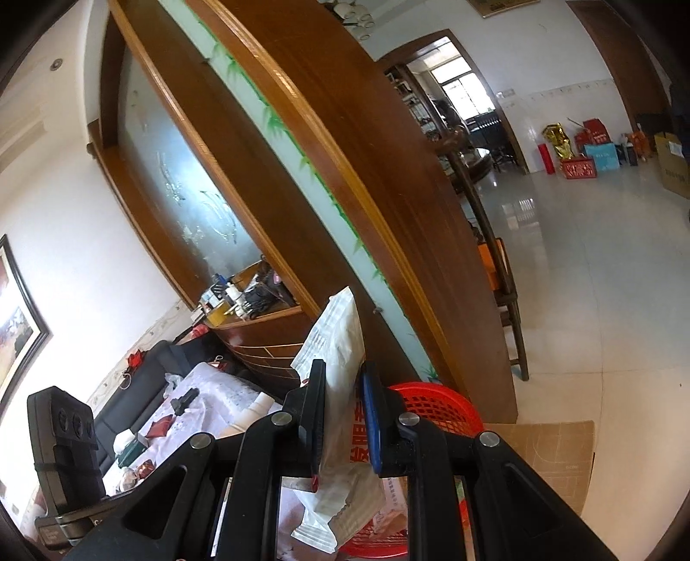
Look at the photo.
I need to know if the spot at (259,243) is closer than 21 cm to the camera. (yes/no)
no
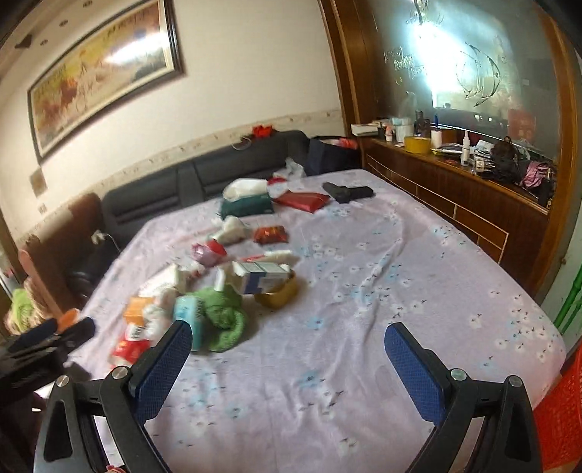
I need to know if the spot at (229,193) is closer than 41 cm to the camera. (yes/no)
no
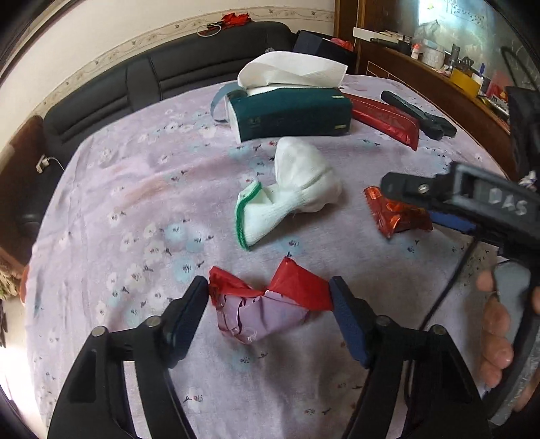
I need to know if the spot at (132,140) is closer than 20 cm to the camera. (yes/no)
no
